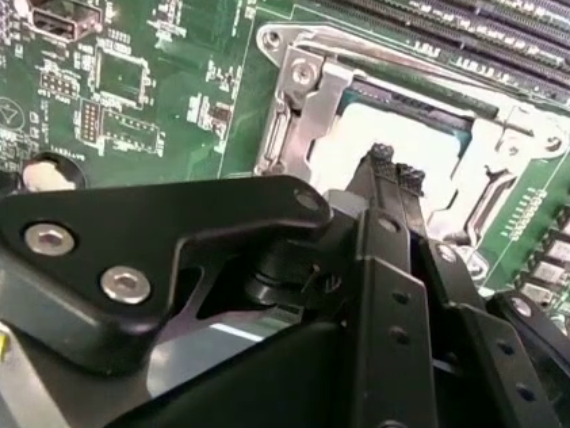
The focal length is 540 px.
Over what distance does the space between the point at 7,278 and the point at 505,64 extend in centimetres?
13.9

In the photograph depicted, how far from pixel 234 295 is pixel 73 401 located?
0.140 ft

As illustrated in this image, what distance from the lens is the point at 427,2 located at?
0.486 ft

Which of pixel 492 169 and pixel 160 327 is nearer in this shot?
pixel 160 327

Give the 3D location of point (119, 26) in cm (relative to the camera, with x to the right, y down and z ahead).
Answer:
(-5.1, -5.9, 17.5)

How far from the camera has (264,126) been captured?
177mm

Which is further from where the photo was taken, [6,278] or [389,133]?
[389,133]

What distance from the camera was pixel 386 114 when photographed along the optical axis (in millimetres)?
164

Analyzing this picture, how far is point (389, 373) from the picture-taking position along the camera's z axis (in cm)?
7.2

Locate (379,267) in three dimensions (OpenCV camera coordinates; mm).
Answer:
(17, 10, 96)

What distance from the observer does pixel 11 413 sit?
8.2 cm

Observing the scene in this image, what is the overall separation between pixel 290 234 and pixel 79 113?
12.2cm

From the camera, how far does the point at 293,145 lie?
0.580 feet

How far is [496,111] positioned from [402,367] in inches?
4.45

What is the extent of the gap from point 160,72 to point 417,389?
142 mm

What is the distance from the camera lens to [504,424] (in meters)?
0.072

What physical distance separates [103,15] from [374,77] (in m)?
0.087

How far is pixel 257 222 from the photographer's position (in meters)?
0.100

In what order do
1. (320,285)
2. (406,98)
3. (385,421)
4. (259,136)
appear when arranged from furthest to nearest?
1. (259,136)
2. (406,98)
3. (320,285)
4. (385,421)

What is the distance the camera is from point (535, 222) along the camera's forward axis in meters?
0.180

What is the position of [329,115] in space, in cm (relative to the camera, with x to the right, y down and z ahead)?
(1.4, -3.1, 16.8)

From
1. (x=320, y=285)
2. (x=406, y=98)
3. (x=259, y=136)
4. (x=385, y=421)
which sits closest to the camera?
(x=385, y=421)
